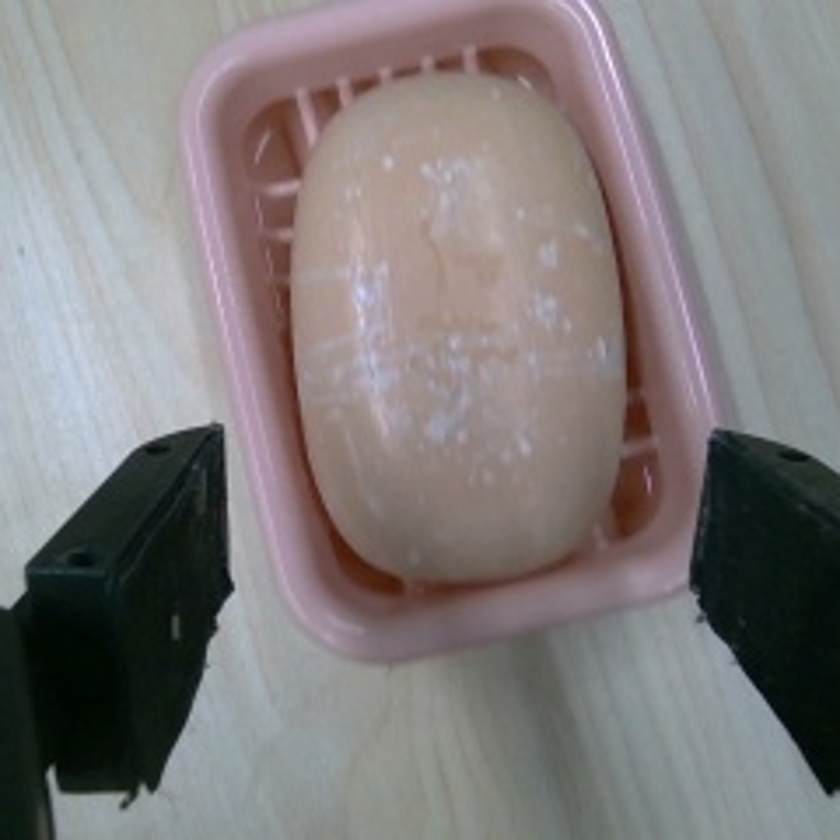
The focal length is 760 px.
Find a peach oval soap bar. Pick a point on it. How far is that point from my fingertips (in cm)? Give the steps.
Where the fingertips would meet: at (447, 463), depth ≈ 11.2 cm
Peach oval soap bar: at (456, 341), depth ≈ 12.5 cm
Ahead = object depth − fingertip depth = 12.5 − 11.2 = 1.3 cm
Right of the fingertips ≈ 0.3 cm
Down from the fingertips ≈ -1.9 cm
Distance = √(ahead² + right² + down²) = √(1.3² + 0.3² + (-1.9)²) = 2.3 cm
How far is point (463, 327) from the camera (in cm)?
12.6
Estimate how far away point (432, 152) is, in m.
0.13
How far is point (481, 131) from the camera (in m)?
0.13
